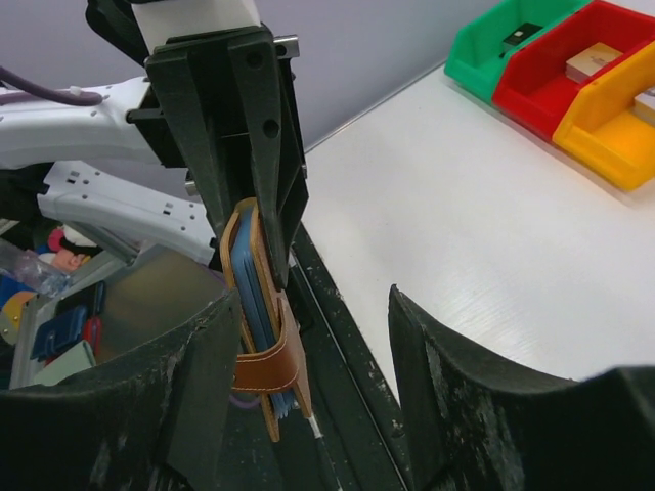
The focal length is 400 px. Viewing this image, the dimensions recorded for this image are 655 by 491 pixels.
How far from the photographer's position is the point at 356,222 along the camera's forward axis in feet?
2.022

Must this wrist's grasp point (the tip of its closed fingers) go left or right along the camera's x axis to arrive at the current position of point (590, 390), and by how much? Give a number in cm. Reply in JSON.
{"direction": "right", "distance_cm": 3.1}

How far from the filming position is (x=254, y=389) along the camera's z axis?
7.14 inches

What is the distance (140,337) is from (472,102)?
672 millimetres

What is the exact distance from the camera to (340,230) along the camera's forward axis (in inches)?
24.45

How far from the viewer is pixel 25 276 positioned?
30.53 inches

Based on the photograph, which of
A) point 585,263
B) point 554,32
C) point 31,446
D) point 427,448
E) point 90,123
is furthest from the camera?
point 554,32

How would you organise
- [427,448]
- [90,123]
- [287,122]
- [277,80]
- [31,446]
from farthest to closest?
[90,123], [287,122], [277,80], [427,448], [31,446]

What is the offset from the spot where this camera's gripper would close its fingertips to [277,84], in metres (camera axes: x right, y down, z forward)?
(-0.020, -0.100, 0.047)

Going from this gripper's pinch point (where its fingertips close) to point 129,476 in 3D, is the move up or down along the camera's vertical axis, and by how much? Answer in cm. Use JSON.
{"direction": "down", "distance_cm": 2.0}

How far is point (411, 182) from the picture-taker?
61.4cm

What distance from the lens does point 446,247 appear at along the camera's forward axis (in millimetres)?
533

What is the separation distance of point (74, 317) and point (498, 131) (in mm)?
789

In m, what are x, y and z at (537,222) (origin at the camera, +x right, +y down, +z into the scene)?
(0.260, -0.032, 0.499)

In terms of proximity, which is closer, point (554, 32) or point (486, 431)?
point (486, 431)

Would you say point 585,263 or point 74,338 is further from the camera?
point 74,338

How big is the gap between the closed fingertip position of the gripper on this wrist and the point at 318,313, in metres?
0.416

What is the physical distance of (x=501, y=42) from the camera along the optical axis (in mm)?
672

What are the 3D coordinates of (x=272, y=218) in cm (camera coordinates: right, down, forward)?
(-2.9, -1.5, 20.5)

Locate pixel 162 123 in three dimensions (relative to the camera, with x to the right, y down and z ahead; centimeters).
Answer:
(-13.2, -9.7, 31.2)

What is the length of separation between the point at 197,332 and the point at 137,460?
0.037 meters

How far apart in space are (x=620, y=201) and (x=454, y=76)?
0.330m

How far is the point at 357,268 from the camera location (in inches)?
22.50

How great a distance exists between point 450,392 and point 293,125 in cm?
18.7

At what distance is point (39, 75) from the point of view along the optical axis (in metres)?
0.553

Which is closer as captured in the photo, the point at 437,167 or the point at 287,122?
the point at 287,122

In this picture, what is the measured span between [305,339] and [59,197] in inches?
13.26
